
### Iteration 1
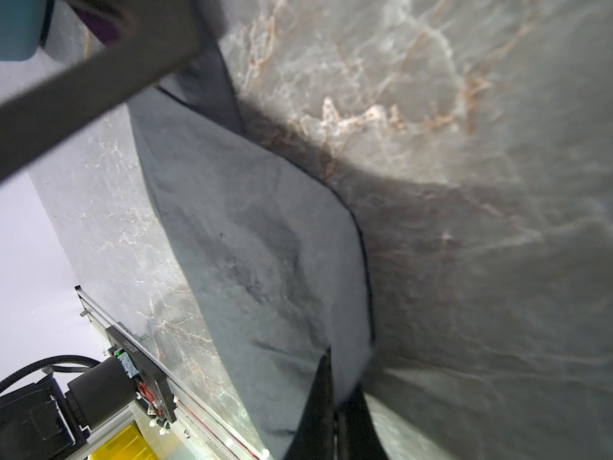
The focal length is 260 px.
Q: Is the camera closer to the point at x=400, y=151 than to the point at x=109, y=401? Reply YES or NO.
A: YES
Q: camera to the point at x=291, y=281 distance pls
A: ~3.6 inches
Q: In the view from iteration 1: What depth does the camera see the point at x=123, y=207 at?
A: ~8.2 inches
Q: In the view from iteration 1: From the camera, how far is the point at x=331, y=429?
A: ~2.5 inches

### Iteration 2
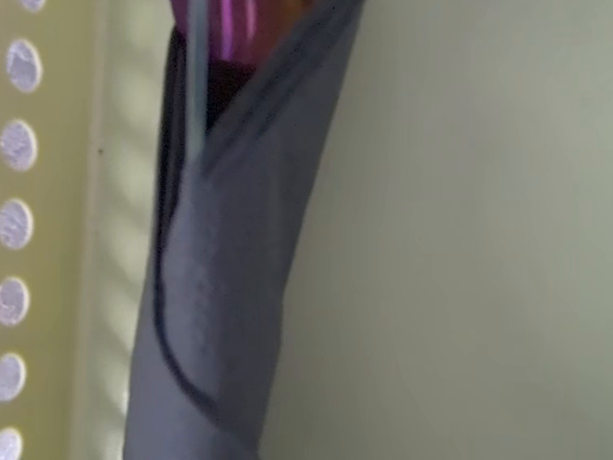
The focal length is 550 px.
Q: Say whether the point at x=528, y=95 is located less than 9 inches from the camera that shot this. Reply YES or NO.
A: YES
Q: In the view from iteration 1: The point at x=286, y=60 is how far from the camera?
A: ~2.8 inches
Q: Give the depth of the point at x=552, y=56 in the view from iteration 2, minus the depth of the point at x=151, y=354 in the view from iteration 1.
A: -9.0 inches
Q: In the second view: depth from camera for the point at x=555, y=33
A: ~3.7 inches
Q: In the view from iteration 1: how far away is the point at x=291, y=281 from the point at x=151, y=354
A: ~12.1 inches
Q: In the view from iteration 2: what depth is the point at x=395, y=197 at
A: ~3.9 inches
